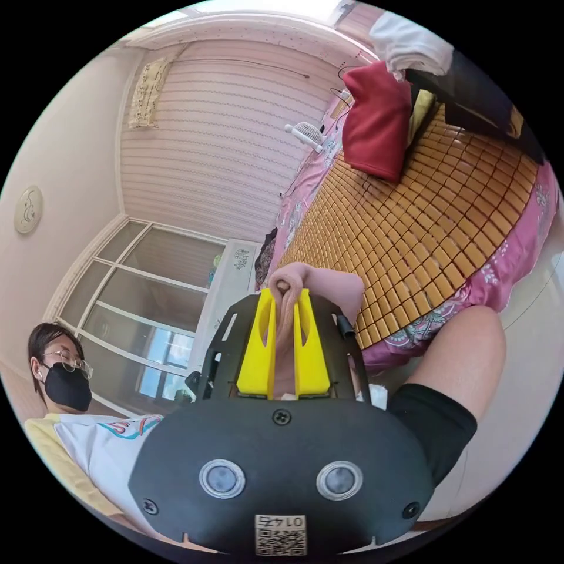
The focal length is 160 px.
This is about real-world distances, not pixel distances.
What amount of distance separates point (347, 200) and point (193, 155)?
1.891 metres

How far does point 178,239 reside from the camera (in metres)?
2.094

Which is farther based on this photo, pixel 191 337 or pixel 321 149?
pixel 191 337

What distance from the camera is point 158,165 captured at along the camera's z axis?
134.1cm

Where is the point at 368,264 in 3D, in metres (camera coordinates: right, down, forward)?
(0.200, -0.053, 0.356)

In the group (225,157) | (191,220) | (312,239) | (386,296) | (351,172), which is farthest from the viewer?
(191,220)

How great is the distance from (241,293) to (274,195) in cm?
119.3

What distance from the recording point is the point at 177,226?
81.72 inches

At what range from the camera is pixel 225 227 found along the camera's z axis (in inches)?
83.23

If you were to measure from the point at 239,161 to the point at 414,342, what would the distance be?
2022 millimetres

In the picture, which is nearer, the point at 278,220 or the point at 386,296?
the point at 386,296

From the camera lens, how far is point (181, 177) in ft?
5.003

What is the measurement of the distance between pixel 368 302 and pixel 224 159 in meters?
1.973

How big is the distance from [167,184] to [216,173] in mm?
719

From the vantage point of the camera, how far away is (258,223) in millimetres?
2075

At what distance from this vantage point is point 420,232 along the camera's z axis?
23.1cm

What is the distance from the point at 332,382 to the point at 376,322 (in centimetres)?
29.4

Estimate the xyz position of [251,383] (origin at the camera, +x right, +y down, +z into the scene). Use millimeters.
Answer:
(-13, 39, 59)

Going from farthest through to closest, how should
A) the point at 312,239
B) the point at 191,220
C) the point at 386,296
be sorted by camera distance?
the point at 191,220 > the point at 312,239 > the point at 386,296

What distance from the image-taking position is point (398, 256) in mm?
278

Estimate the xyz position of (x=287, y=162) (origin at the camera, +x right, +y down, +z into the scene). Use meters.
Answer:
(0.046, -1.318, 1.456)

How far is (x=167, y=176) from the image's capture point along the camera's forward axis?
4.851 ft

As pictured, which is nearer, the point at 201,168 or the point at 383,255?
the point at 383,255
